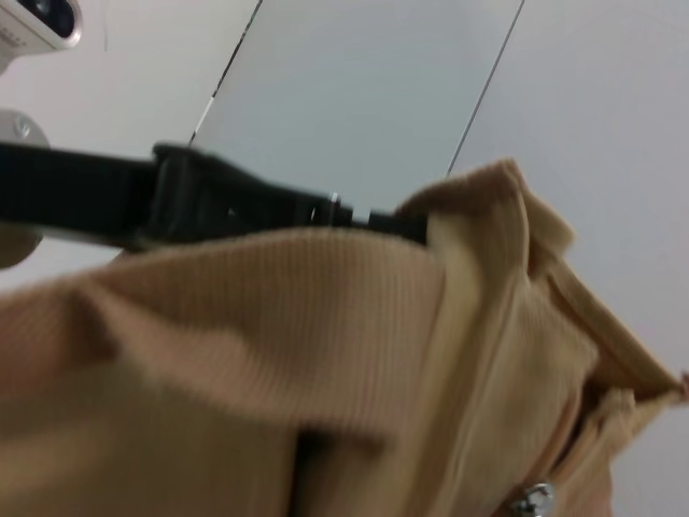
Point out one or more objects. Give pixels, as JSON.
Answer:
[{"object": "bag fabric", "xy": [270, 357]}, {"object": "metal snap", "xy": [530, 499]}]

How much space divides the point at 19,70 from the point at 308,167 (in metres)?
0.347

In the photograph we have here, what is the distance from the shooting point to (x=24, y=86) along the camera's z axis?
76.0 centimetres

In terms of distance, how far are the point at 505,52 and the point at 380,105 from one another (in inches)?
6.19

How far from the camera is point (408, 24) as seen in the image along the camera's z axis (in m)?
0.831

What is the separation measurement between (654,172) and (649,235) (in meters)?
0.065

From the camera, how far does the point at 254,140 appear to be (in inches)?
34.69

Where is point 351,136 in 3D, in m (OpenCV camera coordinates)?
(0.000, -0.154, 0.808)

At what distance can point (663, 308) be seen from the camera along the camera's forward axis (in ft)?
1.927

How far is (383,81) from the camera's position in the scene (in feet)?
2.678

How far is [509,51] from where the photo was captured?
29.61 inches

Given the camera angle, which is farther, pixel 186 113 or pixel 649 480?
pixel 186 113

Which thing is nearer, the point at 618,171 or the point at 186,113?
the point at 618,171

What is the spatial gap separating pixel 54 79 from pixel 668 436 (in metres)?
0.754

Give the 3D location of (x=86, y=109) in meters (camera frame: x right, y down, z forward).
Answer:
(-0.331, -0.188, 0.820)

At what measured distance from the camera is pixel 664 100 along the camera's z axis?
2.144 ft

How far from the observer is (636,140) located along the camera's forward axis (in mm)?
651

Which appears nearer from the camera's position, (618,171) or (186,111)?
(618,171)
